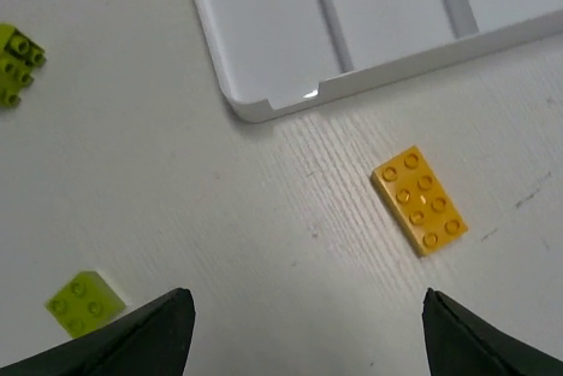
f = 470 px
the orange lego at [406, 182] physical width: 3 cm
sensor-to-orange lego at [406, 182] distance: 29 cm
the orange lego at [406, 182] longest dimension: 6 cm
